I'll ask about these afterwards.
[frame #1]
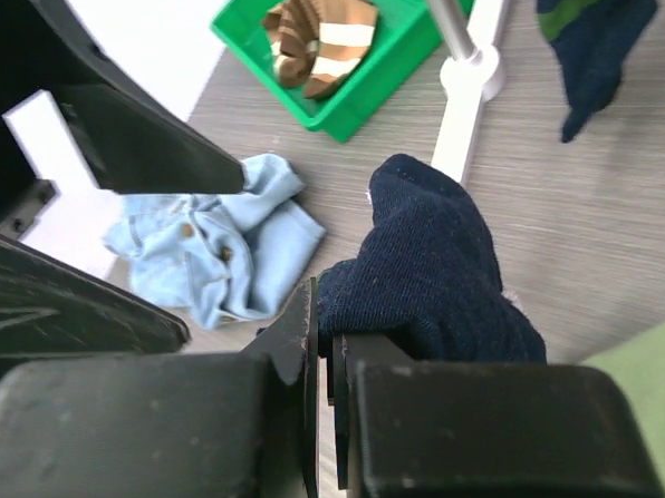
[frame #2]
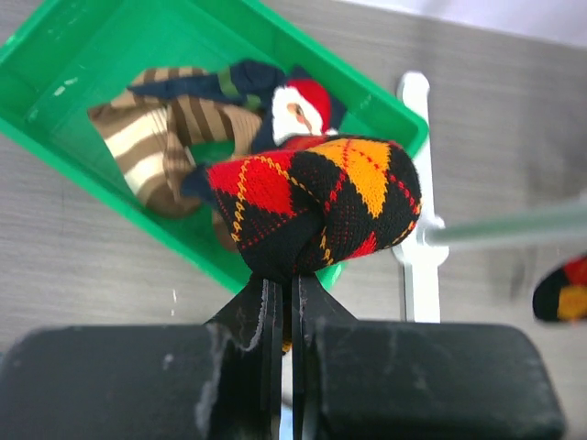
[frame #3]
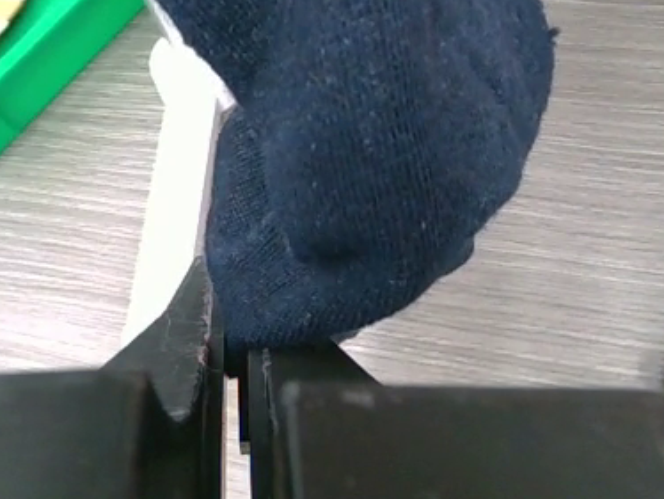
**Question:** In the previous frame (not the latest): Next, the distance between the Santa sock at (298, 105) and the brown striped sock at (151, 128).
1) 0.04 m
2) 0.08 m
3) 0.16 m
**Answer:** 3) 0.16 m

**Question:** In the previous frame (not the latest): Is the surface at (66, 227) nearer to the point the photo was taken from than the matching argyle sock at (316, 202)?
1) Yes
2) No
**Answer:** 2) No

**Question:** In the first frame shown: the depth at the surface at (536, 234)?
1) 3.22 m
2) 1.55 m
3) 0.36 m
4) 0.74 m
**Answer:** 3) 0.36 m

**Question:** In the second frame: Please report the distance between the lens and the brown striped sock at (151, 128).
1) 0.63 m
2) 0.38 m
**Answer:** 2) 0.38 m

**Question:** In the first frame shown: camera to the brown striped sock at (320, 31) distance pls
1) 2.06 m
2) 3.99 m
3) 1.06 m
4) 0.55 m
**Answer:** 4) 0.55 m

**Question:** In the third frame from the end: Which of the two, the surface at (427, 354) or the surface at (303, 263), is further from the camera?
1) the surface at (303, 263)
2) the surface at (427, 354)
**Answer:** 1) the surface at (303, 263)

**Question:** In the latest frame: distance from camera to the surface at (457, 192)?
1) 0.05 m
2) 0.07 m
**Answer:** 2) 0.07 m

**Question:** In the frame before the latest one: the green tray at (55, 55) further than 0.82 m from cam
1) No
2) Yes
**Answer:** 1) No

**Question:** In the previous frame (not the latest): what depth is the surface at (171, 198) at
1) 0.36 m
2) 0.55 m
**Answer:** 1) 0.36 m

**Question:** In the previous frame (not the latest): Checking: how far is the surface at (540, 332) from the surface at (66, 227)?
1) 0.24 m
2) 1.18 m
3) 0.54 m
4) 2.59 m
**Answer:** 3) 0.54 m

